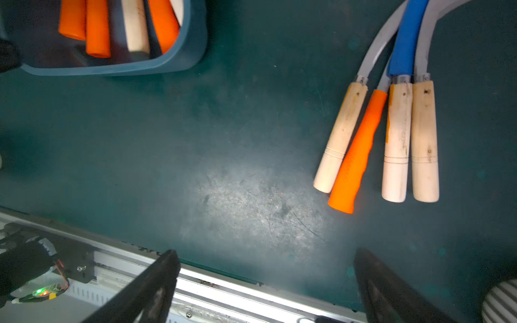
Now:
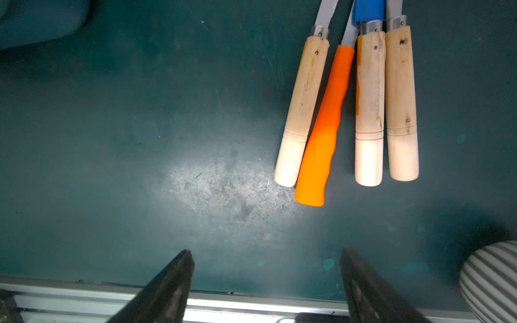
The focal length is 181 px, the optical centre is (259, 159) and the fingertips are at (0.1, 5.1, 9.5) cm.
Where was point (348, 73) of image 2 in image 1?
[381, 110]
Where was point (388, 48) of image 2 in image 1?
[414, 95]
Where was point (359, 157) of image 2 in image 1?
[386, 176]
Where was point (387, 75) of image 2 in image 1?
[413, 115]
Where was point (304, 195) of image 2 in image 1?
[336, 201]
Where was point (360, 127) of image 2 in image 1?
[389, 152]
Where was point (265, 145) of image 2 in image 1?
[308, 158]
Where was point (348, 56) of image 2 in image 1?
[382, 98]
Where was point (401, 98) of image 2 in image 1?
[424, 133]
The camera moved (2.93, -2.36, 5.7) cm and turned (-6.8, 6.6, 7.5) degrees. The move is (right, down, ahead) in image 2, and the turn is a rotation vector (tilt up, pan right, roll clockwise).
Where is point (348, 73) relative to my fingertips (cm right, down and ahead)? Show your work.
Same point in image 1: (381, 110)
Lens distortion: small
Corrected for the turn = (381, 110) rotated by (6.8, -6.6, -7.5) degrees = (349, 76)
Shift in y = 76 - 73 = 3 px, too small to triangulate
Depth ≈ 16.4 cm
Right of the camera ≈ 8.1 cm
Down from the camera ≈ -7.3 cm
Offset = (right, down, depth) - fingertips = (8.1, -7.3, 16.4) - (0.1, 5.1, 9.5) = (8.0, -12.4, 6.9) cm
Is that point where the fingertips would close? no
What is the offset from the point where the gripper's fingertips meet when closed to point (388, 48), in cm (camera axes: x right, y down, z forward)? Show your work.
Same point in image 1: (414, 95)
Lens distortion: small, but non-square pixels can throw off triangulation
Depth ≈ 15.3 cm
Right of the camera ≈ 10.9 cm
Down from the camera ≈ -8.8 cm
Offset = (right, down, depth) - fingertips = (10.9, -8.8, 15.3) - (0.1, 5.1, 9.5) = (10.8, -13.9, 5.8) cm
Is that point where the fingertips would close? no
